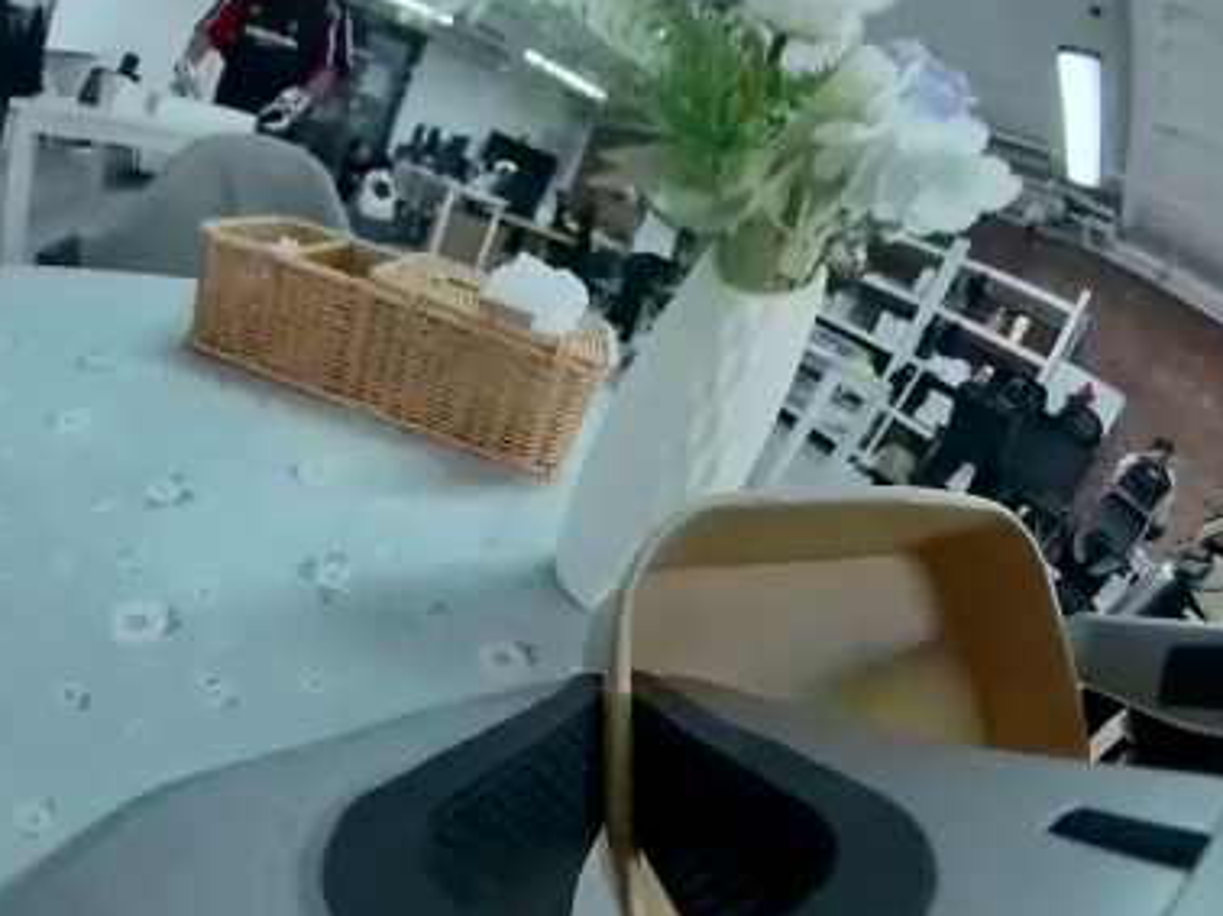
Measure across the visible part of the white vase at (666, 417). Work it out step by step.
True size ≈ 6.9 cm
Opposite edges: (617, 391), (751, 463)
Apparent size = √((751 − 617)² + (463 − 391)²) = 152 px
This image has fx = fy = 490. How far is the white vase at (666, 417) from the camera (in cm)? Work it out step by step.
Depth = focal length × true size / apparent size = 490 × 6.9 / 152 = 22.2 cm
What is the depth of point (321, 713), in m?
0.146
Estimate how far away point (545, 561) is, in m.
0.272
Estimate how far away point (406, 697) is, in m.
0.168
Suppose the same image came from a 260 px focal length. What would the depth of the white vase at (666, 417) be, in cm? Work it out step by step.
Depth = focal length × true size / apparent size = 260 × 6.9 / 152 = 11.8 cm
